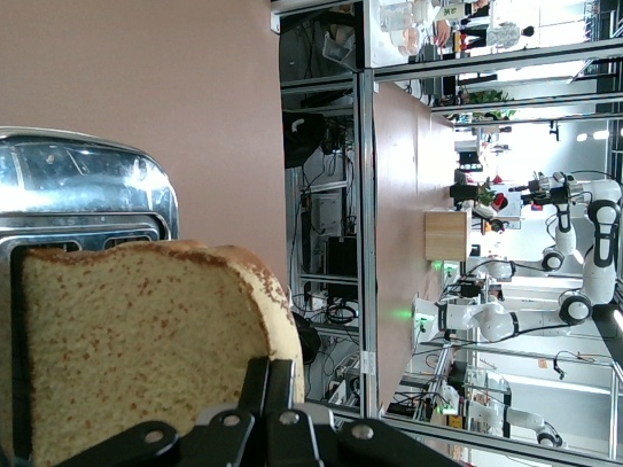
| the bread near (137, 345) observed depth (cm) | 18 |
| viewer distance to point (28, 412) (cm) | 20 |
| point (199, 461) distance to camera (cm) | 9 |
